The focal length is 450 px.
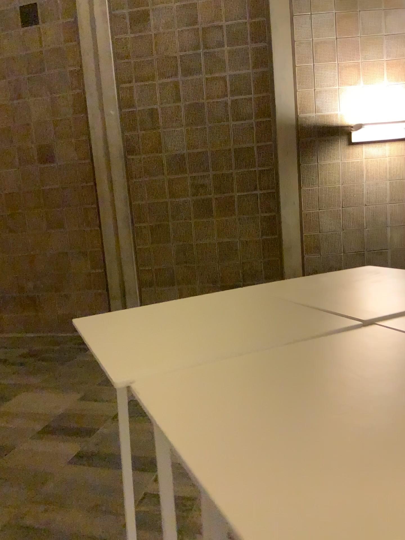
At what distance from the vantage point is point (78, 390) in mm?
3783

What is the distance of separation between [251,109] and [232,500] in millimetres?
4771

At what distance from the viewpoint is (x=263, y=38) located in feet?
15.4

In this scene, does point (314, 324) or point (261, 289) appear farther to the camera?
point (261, 289)

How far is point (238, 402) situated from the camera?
28.0 inches

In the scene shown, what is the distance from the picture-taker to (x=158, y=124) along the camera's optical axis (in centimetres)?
497

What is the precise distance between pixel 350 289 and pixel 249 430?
91cm

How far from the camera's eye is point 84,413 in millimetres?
3352

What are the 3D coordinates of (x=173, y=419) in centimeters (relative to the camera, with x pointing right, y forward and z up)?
(-4, 67, -23)

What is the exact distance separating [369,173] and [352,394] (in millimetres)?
4677

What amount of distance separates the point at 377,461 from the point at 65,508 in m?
2.23

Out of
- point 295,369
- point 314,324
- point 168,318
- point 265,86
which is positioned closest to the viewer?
point 295,369

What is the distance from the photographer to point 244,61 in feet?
15.7

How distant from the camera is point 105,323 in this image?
129 centimetres

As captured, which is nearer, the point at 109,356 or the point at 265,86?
the point at 109,356

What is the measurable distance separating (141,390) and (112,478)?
2.00m

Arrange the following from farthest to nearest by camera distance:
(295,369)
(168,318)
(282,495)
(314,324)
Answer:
(168,318) → (314,324) → (295,369) → (282,495)

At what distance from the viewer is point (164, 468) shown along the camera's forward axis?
1174 millimetres

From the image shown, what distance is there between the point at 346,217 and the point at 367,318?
4.12 meters

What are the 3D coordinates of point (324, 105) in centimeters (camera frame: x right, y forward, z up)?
(135, 489, 173)

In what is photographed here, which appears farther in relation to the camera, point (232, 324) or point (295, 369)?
point (232, 324)

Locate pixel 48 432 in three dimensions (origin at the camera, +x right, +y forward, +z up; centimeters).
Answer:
(-106, 311, -117)

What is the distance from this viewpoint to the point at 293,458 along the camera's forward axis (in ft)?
1.80
